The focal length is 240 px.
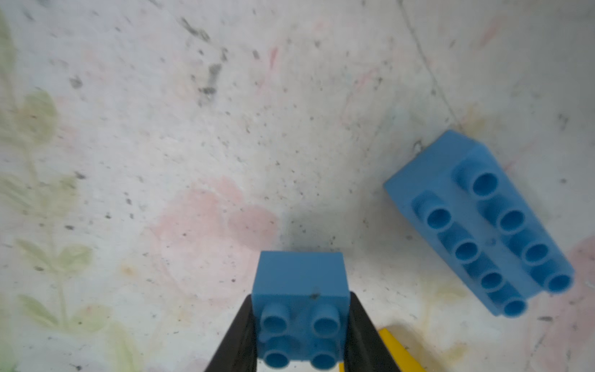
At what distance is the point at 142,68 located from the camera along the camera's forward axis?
87mm

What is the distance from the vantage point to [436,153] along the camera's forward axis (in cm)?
8.8

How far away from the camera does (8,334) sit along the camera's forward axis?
0.149 m

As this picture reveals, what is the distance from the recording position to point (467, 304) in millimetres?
124

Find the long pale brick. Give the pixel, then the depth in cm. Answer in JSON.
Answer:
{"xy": [478, 224], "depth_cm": 8.7}

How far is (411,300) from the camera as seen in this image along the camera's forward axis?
0.409ft

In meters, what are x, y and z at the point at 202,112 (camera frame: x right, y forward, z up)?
(-0.037, 0.092, 0.027)

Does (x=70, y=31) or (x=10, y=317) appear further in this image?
(x=10, y=317)

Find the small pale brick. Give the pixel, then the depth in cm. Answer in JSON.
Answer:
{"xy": [300, 277], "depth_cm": 8.7}

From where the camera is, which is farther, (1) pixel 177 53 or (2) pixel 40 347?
(2) pixel 40 347

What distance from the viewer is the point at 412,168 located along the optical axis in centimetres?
9.2

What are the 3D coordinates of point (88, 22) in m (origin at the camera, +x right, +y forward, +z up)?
(-0.074, 0.082, 0.054)

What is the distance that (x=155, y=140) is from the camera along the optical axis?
0.097 m

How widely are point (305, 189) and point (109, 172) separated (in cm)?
8.5

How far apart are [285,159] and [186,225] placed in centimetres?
5.6

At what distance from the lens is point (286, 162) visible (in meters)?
0.099

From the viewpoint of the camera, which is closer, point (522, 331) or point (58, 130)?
point (58, 130)

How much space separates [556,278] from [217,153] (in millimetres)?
137
